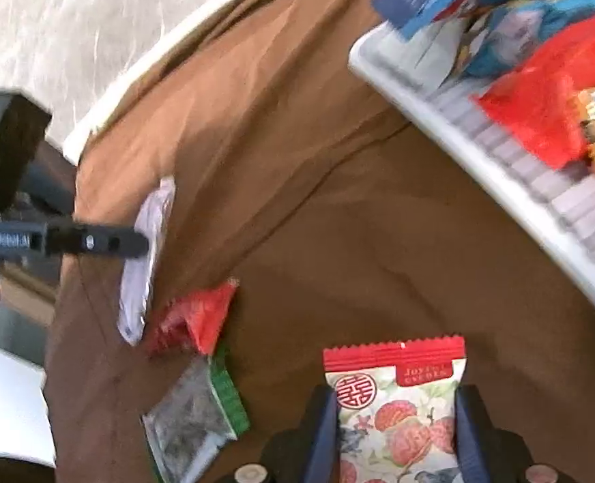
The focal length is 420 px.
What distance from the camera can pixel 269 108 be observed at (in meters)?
0.327

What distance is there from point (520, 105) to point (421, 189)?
0.065 metres

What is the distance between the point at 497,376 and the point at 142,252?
23.6cm

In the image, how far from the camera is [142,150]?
17.88 inches

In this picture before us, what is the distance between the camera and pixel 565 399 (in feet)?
0.373

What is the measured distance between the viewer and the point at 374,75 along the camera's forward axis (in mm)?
224

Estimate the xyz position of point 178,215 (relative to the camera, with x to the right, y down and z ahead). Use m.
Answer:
(-0.094, -0.021, 0.317)

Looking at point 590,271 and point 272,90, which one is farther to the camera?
point 272,90

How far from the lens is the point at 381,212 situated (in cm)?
20.5

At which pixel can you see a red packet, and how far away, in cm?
(194, 320), 22.4 cm

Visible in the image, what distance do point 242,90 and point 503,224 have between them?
29.3 centimetres

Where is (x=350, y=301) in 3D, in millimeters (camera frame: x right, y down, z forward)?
(24, 28, 187)

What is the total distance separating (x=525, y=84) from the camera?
0.509ft

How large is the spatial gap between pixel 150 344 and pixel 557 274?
0.232 m

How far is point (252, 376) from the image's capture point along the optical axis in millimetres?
196

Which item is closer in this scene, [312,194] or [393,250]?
[393,250]

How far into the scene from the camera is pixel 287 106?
31.3 centimetres

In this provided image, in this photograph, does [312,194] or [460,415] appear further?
[312,194]

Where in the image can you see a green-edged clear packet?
[194,426]
